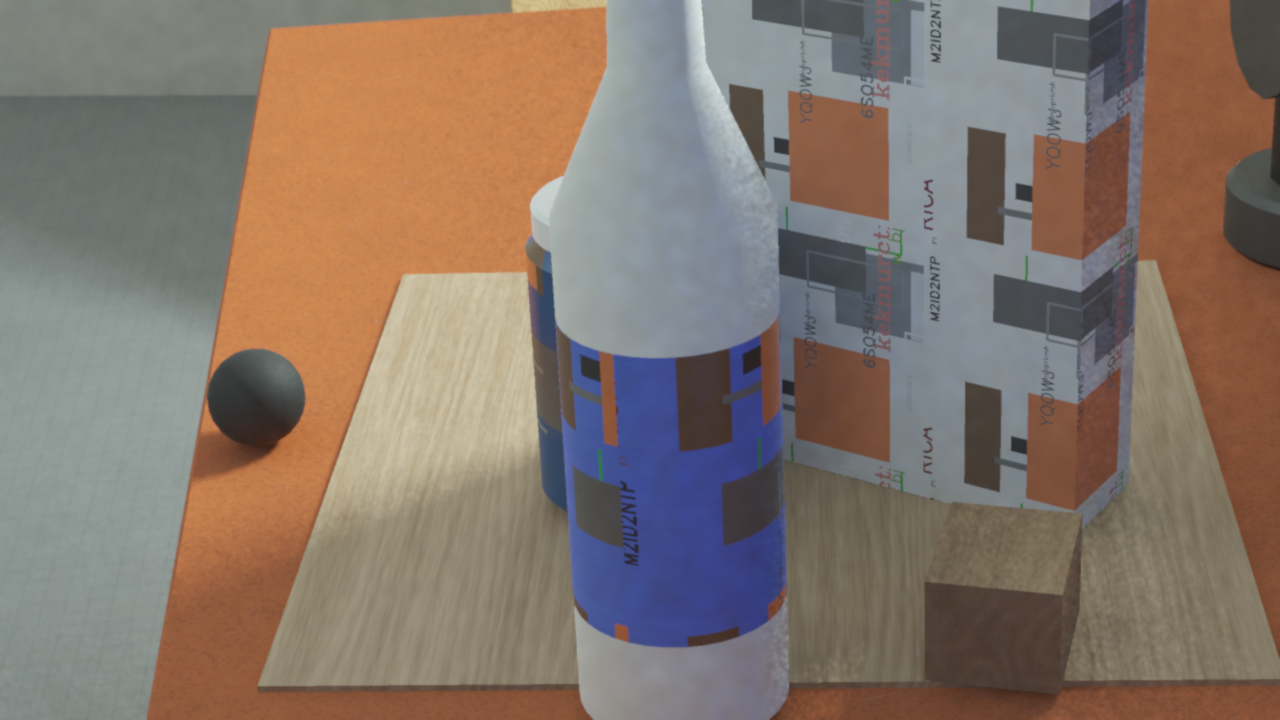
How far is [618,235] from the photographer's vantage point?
32.45 inches

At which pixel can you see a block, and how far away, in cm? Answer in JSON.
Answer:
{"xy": [1003, 597], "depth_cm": 90.8}

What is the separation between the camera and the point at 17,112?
145.57 inches

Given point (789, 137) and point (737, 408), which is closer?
point (737, 408)

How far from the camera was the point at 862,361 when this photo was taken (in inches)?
41.21

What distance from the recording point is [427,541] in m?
1.04

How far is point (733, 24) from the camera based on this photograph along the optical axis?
1.02m

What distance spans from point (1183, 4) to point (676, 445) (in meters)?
0.89

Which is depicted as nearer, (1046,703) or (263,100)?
(1046,703)

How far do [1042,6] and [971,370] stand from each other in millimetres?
156

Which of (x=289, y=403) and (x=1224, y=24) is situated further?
(x=1224, y=24)

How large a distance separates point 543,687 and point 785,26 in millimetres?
274

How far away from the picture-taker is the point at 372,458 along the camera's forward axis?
1.11 meters

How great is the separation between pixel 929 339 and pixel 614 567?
20.6 centimetres

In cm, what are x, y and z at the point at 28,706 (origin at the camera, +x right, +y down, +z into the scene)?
(-53.7, 30.4, 226.3)

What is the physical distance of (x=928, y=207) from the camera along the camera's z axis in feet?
3.28

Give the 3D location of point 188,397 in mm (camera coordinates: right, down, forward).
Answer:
(-494, 41, 2816)

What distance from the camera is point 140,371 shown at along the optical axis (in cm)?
288.2
